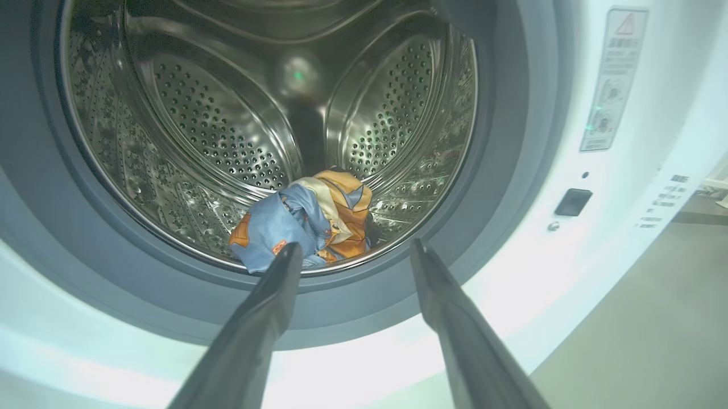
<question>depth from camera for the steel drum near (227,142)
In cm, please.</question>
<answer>48.5</answer>
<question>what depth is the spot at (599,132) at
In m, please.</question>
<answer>0.171</answer>
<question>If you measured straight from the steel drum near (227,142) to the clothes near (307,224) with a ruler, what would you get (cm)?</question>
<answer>29.0</answer>
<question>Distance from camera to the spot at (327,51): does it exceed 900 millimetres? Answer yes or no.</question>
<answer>No.</answer>
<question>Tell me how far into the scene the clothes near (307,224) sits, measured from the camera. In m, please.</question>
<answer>0.307</answer>
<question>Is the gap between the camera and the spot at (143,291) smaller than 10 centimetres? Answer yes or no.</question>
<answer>No.</answer>
